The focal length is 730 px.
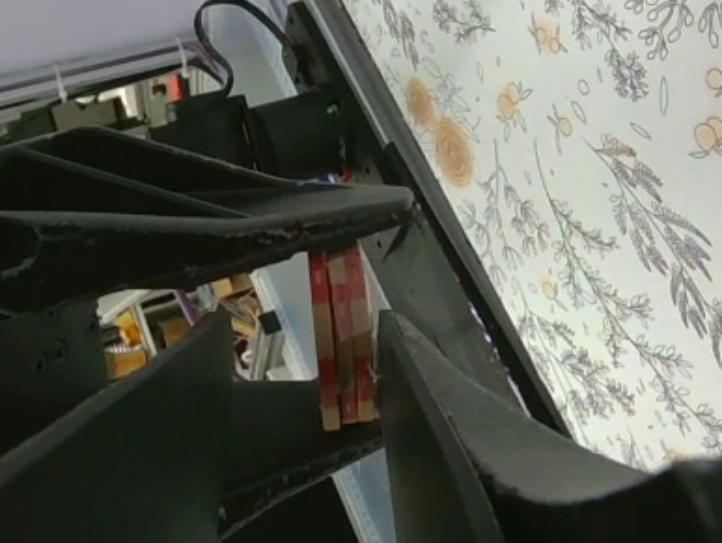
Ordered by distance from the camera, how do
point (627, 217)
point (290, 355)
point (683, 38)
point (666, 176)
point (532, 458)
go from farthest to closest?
1. point (290, 355)
2. point (627, 217)
3. point (666, 176)
4. point (683, 38)
5. point (532, 458)

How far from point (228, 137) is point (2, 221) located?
15.02 inches

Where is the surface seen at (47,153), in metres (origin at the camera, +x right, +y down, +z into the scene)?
(-0.071, -0.027, 0.160)

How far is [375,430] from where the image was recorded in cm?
15.4

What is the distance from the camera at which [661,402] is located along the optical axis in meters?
0.323

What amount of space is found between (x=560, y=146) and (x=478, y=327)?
0.506 ft

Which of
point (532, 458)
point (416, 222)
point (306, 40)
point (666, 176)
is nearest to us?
point (532, 458)

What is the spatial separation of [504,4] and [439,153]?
4.56 inches

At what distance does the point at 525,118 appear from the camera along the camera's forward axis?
1.126 ft

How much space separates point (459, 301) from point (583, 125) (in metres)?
0.173

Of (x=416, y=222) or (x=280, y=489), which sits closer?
(x=280, y=489)

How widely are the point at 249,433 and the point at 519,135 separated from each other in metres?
0.243

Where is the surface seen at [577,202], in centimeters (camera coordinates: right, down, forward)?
(9.6, -3.1, 33.0)

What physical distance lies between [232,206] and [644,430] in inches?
10.30

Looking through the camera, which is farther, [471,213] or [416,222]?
[416,222]

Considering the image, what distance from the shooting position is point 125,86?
84.1cm

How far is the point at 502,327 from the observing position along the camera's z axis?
1.454 ft

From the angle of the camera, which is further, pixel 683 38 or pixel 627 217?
pixel 627 217

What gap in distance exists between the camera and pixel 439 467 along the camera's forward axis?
0.076m

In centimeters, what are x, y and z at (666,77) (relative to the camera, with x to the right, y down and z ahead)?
(10.7, -6.8, 26.0)

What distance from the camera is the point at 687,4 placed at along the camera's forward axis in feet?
0.794

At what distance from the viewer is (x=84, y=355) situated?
0.525ft

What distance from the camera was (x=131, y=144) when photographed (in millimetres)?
162
